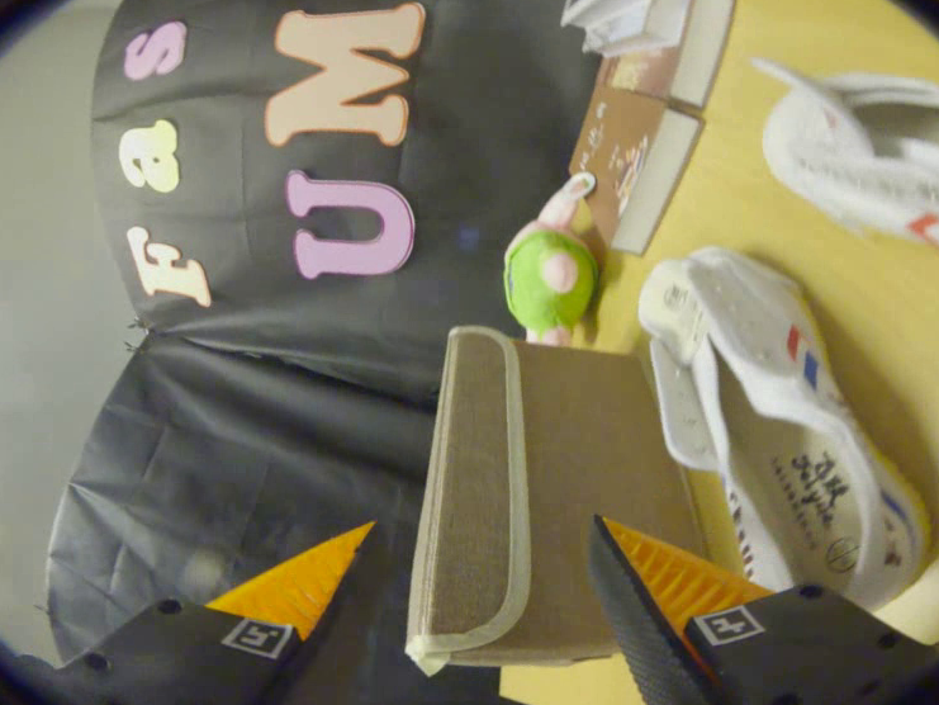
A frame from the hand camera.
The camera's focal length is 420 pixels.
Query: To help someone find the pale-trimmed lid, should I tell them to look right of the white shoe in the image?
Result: No.
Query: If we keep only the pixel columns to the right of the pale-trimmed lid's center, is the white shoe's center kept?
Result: Yes.
